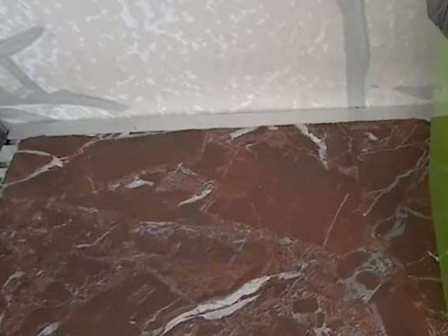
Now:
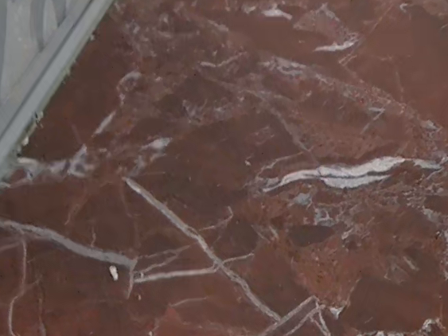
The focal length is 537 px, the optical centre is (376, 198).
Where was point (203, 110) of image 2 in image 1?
[85, 287]
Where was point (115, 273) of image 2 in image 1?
out of view
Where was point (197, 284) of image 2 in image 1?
out of view
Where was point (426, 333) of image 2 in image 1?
out of view
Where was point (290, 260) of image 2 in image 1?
out of view
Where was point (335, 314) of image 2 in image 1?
out of view
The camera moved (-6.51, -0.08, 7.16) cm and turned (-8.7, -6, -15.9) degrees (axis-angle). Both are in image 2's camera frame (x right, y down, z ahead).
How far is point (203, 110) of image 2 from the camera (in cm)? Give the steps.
In image 1: (85, 287)
Lens distortion: small, but non-square pixels can throw off triangulation
Estimated depth ≈ 38.9 cm
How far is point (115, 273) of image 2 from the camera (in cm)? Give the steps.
In image 1: out of view, so can't triangulate
Estimated depth ≈ 33.0 cm
